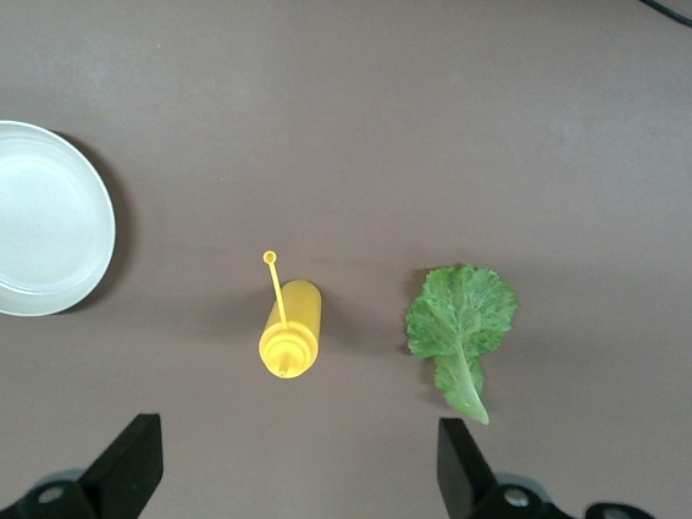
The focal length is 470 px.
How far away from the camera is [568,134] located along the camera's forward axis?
1.599ft

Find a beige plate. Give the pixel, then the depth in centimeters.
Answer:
(22, 217), 48.2 centimeters

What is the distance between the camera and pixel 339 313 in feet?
1.712

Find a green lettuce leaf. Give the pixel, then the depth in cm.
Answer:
(460, 314), 50.7 cm

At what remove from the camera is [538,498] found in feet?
0.348

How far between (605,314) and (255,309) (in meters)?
0.389

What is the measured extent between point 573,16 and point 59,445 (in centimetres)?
72.9

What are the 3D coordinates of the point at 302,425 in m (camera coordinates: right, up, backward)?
(-0.051, -0.193, -0.549)

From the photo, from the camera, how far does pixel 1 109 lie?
0.466 meters

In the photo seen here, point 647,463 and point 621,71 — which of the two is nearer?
point 621,71

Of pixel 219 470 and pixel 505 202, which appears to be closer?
pixel 505 202

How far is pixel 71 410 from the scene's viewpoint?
53.6cm

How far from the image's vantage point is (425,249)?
510 millimetres

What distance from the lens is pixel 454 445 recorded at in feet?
0.422

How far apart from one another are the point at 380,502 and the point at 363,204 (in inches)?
14.24

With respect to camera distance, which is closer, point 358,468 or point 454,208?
point 454,208

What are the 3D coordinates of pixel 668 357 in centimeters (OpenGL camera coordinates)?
(36.7, -11.1, -54.3)

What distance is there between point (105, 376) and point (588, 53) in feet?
2.036

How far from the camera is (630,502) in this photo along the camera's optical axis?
58.2 centimetres

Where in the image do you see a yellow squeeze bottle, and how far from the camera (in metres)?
[289,332], 0.375 metres
